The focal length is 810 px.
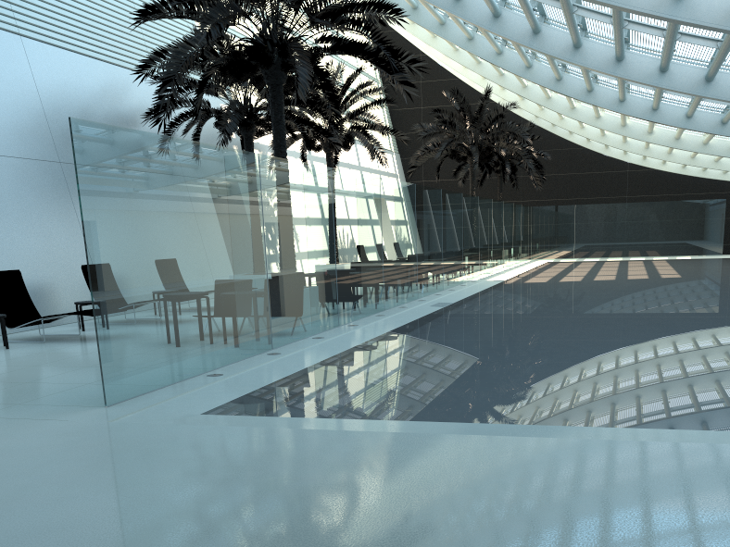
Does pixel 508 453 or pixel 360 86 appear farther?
pixel 360 86

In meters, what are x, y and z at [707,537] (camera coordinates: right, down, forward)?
(1.74, 1.32, 3.87)

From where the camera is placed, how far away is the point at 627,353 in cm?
1038

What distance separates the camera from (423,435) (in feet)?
20.5

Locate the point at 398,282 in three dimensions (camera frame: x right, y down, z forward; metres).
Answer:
(0.74, 0.22, 18.09)

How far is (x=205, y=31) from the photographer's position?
46.3ft

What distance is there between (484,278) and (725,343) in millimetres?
16882

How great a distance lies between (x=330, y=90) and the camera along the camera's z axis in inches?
659

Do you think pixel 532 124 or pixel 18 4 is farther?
pixel 532 124

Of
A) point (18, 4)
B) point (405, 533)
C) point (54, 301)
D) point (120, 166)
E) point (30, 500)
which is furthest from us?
point (18, 4)

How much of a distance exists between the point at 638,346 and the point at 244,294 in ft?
17.6

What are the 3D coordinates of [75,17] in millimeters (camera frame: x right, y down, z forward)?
(-6512, -5621, 20164)

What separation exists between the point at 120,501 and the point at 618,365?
6.45 meters

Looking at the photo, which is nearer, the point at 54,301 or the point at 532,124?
the point at 54,301

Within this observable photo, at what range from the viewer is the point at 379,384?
8800mm

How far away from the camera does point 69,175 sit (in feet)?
59.6

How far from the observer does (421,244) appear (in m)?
20.1

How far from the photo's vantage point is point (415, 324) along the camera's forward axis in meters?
14.7

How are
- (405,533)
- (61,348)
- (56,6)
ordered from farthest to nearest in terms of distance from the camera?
1. (56,6)
2. (61,348)
3. (405,533)

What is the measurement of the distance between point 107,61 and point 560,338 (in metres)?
13.9

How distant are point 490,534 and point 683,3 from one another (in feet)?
34.7

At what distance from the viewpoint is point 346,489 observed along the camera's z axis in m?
4.93

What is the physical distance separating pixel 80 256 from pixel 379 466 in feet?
45.2
